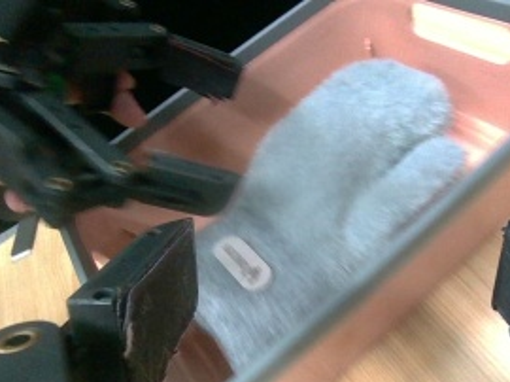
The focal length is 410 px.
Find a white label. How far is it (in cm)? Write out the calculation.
Position in the image: (235, 254)
Edges: (232, 273), (254, 252)
Size in the image = sqrt((254 - 232)^2 + (273 - 252)^2) = 30 px
Real size: about 1.5 cm
Distance from the camera = focal length * real size / size in the image = 410 * 1.5 / 30 = 20.5 cm
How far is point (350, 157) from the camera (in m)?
0.23
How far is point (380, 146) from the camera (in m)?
0.23
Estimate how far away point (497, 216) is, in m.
0.23
